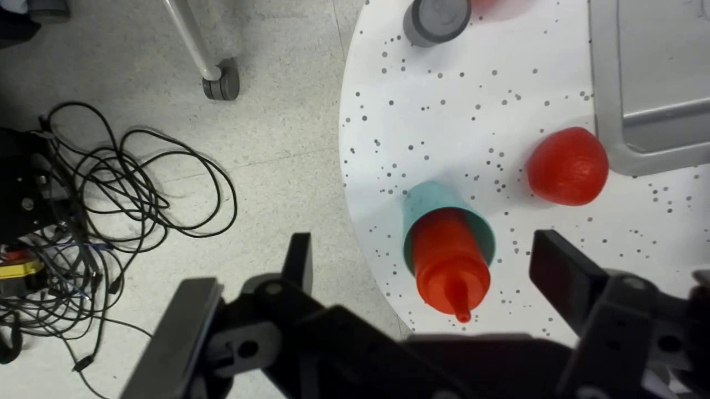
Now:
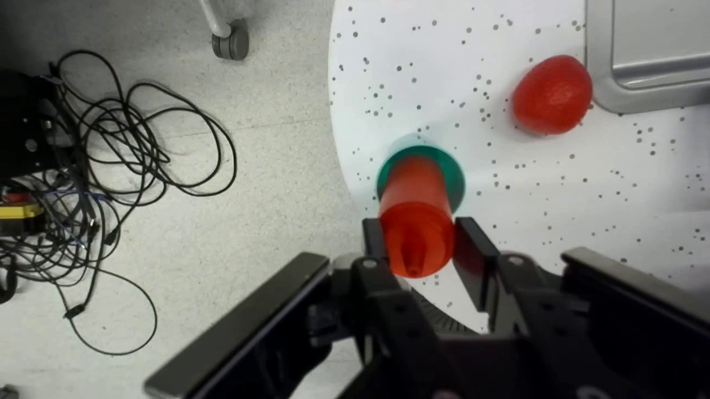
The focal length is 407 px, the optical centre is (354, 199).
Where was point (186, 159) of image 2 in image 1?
[185, 201]
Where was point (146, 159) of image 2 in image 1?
[145, 206]
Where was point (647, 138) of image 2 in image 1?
[662, 197]
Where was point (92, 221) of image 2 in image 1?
[94, 272]
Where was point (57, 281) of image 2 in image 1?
[64, 335]
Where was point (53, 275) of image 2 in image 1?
[59, 328]
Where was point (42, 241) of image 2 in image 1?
[45, 296]
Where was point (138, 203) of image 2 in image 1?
[140, 249]
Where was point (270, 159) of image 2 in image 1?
[270, 195]
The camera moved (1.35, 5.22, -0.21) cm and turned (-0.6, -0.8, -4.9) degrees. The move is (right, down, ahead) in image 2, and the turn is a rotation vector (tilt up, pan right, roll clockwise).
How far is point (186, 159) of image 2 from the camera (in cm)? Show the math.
Same point in image 1: (185, 201)
Lens distortion: small
With the camera's turn undone = (185, 201) rotated by (0.6, 0.8, 4.9) degrees = (192, 183)
Disparity in y = 183 - 159 = 24 px
Pixels from centre = 183 - 199 = -16 px
Depth = (focal length * move down - pixels from centre * move ahead) / disparity = (407 * 5.22 - (-16) * (-0.21)) / 24 = (2124.54 - 3.36) / 24 = 2121.18 / 24 = 88.4 cm
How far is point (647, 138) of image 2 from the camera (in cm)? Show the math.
Same point in image 1: (662, 197)
Lens distortion: small
With the camera's turn undone = (662, 197) rotated by (0.6, 0.8, 4.9) degrees = (670, 220)
Disparity in y = 220 - 138 = 82 px
Pixels from centre = 220 - 199 = 21 px
Depth = (focal length * move down - pixels from centre * move ahead) / disparity = (407 * 5.22 - 21 * (-0.21)) / 82 = (2124.54 - (-4.41)) / 82 = 2128.95 / 82 = 26.0 cm
